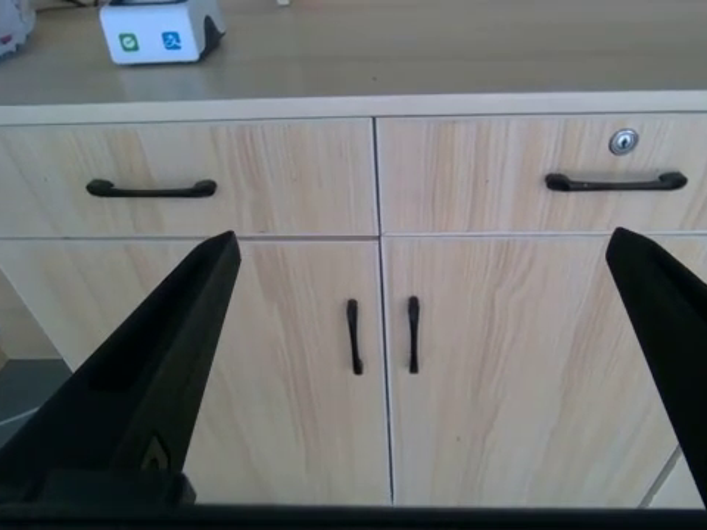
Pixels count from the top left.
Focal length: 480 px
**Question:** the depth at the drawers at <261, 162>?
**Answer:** Approximately 42.0 cm

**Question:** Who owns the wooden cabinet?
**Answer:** The photo doesn't show who owns it, so I can't tell.

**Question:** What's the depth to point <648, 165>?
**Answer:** Approximately 37.7 cm

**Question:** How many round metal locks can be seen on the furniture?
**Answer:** Just one

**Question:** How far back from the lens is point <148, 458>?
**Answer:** Approximately 7.7 cm

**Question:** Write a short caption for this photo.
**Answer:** Gripper facing a light wood cabinet

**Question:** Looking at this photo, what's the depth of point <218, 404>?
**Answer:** Approximately 65.7 cm

